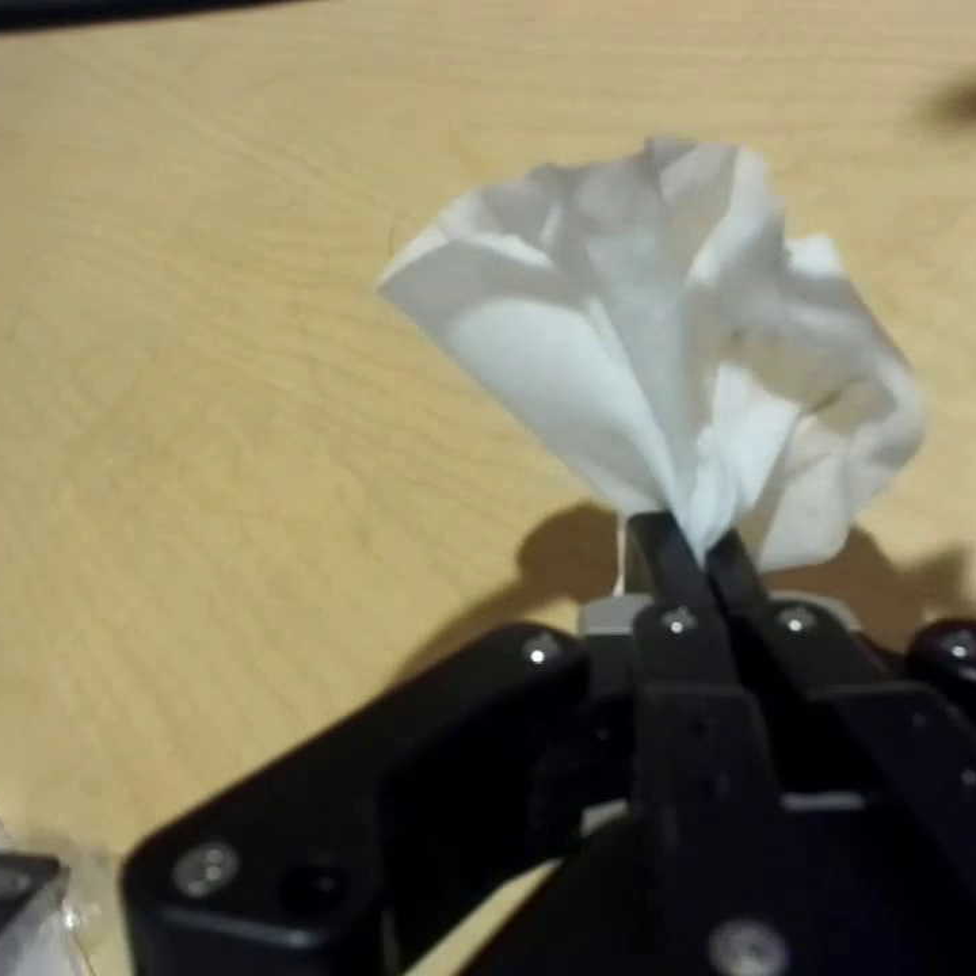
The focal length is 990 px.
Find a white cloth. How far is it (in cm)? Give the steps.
Pixel: (662, 330)
Edges: (521, 179), (868, 499)
Span in the image = sqrt((868 - 521)^2 + (499 - 179)^2) = 472 px
True span ≈ 7.6 cm
Depth = focal length * true span / span in the image = 990 * 7.6 / 472 = 15.9 cm
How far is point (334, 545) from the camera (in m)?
0.283
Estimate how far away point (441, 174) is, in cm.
33.9
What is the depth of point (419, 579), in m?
0.262
